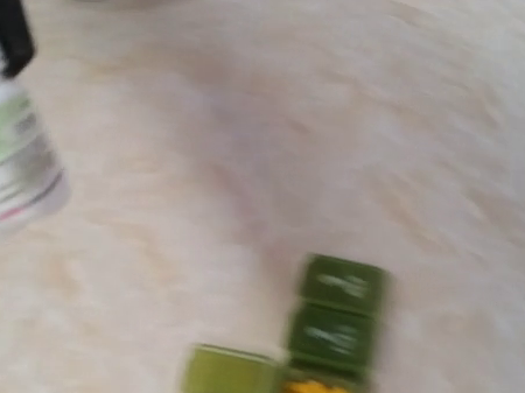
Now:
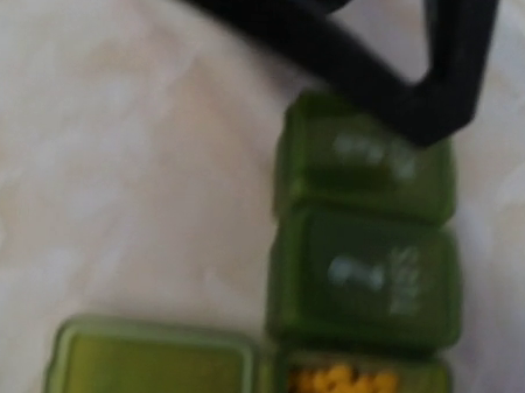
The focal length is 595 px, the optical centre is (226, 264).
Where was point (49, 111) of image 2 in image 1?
[201, 259]
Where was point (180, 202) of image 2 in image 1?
[257, 305]
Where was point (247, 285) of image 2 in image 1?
[283, 344]
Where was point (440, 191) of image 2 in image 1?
[371, 302]
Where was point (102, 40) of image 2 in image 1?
[229, 226]
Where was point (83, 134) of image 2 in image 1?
[215, 271]
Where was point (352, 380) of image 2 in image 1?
[325, 390]
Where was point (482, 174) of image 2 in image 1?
[424, 299]
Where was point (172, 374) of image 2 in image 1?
[236, 370]
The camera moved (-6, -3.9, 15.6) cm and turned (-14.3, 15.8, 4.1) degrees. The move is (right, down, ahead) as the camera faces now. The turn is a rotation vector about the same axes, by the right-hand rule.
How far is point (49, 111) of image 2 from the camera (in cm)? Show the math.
In image 1: (201, 259)
Lens distortion: too large to triangulate
Estimated depth ≈ 14.8 cm
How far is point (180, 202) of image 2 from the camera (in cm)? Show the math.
In image 1: (257, 305)
Lens distortion: small
Corrected for the turn = (257, 305) rotated by (14.3, -15.8, -4.1) degrees = (87, 157)
Disparity in x = 87 − 180 = -93 px
Pixels from centre = 87 − 226 = -139 px
Depth = (focal length × move right − pixels from centre × move ahead) ÷ disparity = (595 × (-6) − (-139) × 15.6) ÷ (-93) = (-3570 − (-2168.4)) ÷ (-93) = -1401.6 ÷ (-93) = 15.1 cm
